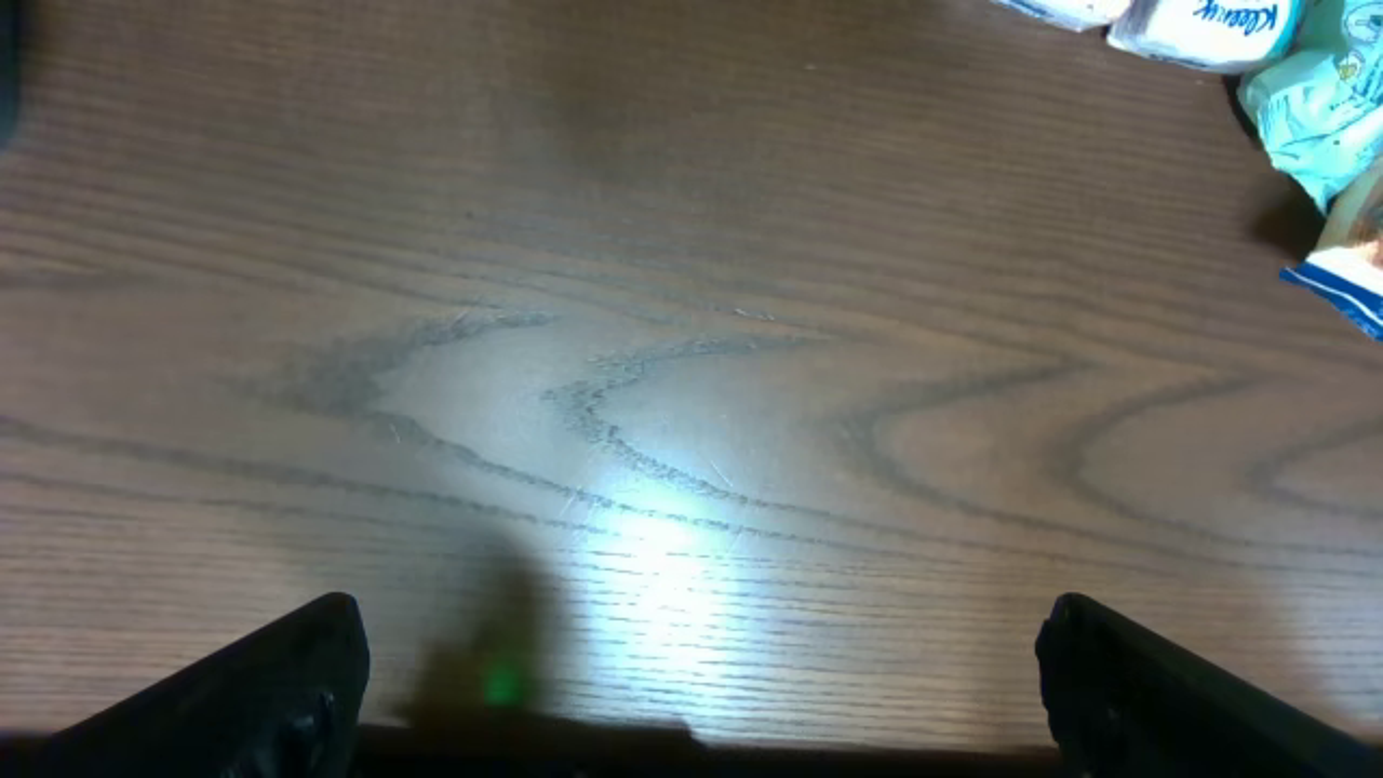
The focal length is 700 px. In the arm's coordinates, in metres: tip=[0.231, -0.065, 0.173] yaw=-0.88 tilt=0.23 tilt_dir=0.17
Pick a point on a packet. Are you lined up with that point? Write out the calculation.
Packet: at (1222, 35)
Going straight down, the gripper lands at: (638, 359)
Gap right in the image ≈ 0.199 m
Gap up in the image ≈ 0.116 m
Image right, in the arm's axes = (cos(yaw), sin(yaw)) = (cos(-0.88), sin(-0.88)) = (0.637, -0.771)
Image up, in the arm's axes = (-sin(yaw), cos(yaw)) = (0.771, 0.637)
Move = gap right · image right + gap up · image up = 0.199 · (0.637, -0.771) + 0.116 · (0.771, 0.637) = (0.216, -0.080) m
New position = tip + move = (0.231, -0.065) + (0.216, -0.080) = (0.447, -0.145) m
Distance to move = √(0.216² + (-0.080)²) = 0.230 m
Lined up (within 0.02 m)? 0.230 ≥ 0.02, so no
